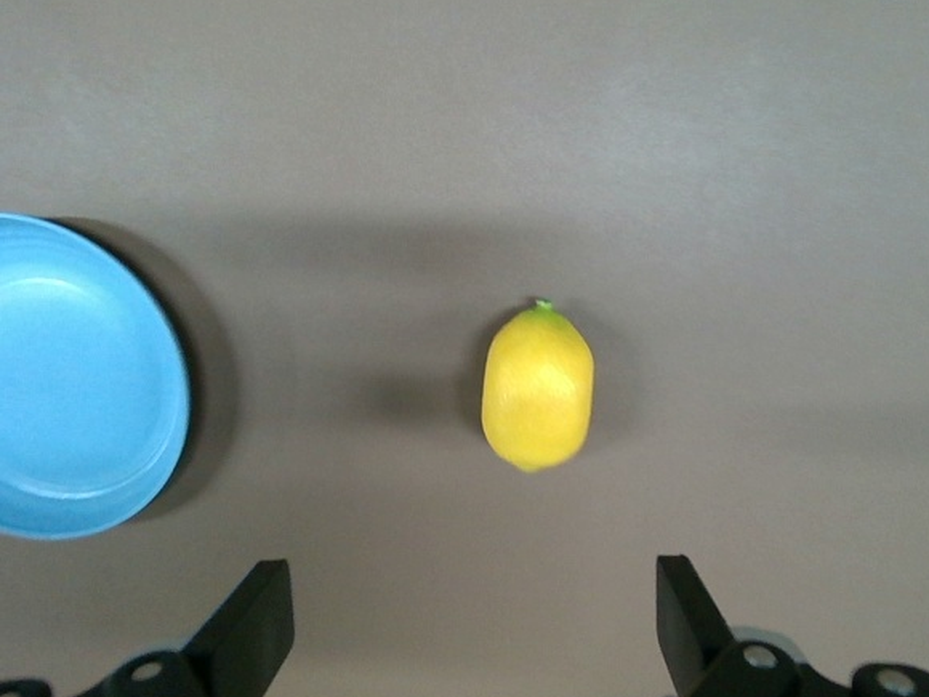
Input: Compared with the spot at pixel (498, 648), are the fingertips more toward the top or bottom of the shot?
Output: top
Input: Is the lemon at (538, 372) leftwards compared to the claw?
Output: no
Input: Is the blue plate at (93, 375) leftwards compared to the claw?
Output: yes
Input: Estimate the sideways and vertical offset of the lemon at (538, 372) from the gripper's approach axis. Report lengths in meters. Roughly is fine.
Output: 0.02 to the right, 0.03 up
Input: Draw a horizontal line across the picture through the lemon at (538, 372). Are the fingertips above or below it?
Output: below
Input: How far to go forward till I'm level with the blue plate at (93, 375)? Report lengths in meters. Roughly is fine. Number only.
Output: 0.21
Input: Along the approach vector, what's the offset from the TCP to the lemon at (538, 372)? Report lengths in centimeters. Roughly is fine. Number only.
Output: 15
